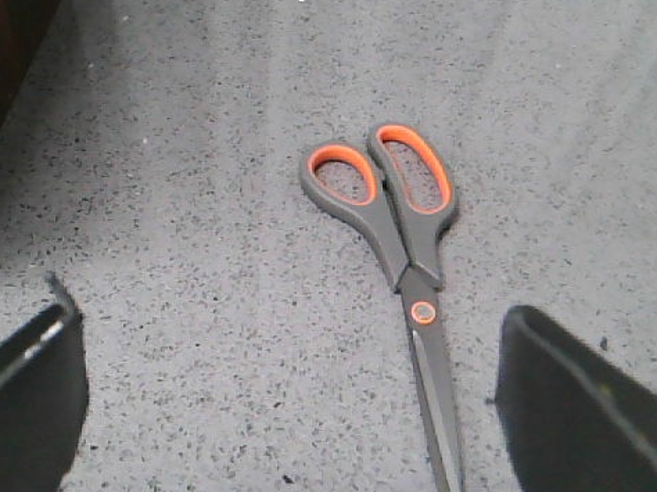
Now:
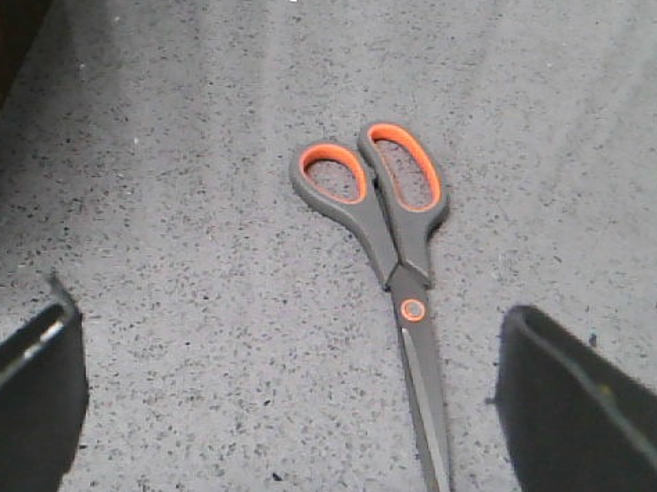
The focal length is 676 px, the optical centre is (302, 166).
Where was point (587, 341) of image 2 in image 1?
[595, 344]
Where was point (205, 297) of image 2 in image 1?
[215, 298]
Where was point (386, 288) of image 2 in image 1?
[395, 291]
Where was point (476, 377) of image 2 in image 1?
[486, 380]
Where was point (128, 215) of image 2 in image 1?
[137, 215]
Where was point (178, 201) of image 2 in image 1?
[187, 201]
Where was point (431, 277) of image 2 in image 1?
[442, 280]
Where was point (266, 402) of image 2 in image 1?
[277, 404]
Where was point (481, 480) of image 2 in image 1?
[492, 483]
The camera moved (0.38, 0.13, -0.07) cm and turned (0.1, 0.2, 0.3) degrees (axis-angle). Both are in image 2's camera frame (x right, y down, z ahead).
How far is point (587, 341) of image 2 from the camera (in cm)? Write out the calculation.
In image 1: (595, 344)
Lens distortion: small
Corrected for the turn = (595, 344) rotated by (-0.1, -0.2, -0.3) degrees = (593, 343)
Disparity in x = 593 - 587 = 6 px, too small to triangulate
Depth ~ 30.3 cm
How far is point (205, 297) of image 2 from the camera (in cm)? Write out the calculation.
In image 1: (215, 298)
Lens distortion: small
Corrected for the turn = (215, 298) rotated by (-0.1, -0.2, -0.3) degrees = (213, 300)
Disparity in x = 213 - 205 = 8 px, too small to triangulate
Depth ~ 30.3 cm
